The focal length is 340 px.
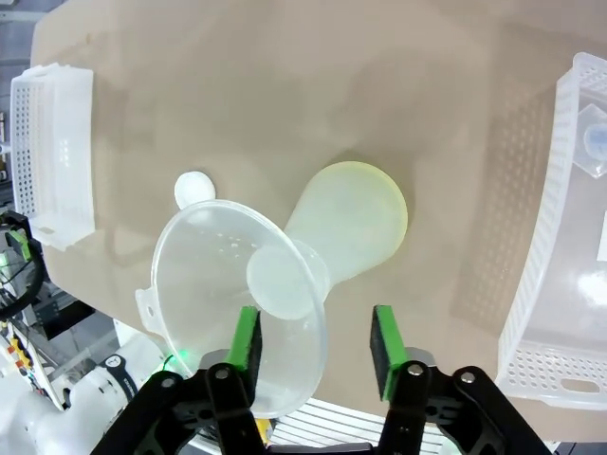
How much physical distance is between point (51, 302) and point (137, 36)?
5.463 ft

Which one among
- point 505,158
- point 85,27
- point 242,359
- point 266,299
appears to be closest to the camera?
point 242,359

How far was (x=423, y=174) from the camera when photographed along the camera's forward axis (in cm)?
29.9

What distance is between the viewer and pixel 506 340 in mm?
268

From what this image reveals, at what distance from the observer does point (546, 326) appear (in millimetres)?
287

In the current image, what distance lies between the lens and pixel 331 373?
0.402m

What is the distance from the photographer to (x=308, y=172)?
34.0 centimetres

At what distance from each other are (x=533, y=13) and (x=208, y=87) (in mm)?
348

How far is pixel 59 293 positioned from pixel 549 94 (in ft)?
6.851

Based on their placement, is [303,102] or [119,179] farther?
[119,179]

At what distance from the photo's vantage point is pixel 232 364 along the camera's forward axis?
10.3 cm

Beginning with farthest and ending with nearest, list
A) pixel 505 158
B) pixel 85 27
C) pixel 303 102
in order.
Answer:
pixel 85 27 > pixel 303 102 > pixel 505 158

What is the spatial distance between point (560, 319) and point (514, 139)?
192 millimetres

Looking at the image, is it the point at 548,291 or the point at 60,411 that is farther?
the point at 60,411

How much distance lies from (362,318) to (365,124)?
0.670 feet

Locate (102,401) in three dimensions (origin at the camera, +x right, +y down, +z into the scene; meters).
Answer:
(-0.424, 0.352, 0.563)

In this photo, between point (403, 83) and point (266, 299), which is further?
point (403, 83)

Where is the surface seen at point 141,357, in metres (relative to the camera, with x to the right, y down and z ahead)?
(-0.377, 0.287, 0.686)

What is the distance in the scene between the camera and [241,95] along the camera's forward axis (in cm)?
34.2

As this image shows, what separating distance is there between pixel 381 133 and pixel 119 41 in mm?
389

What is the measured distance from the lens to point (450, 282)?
31.7cm

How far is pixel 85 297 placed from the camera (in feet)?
1.919

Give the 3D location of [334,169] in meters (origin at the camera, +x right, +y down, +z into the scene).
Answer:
(0.026, -0.059, 0.314)
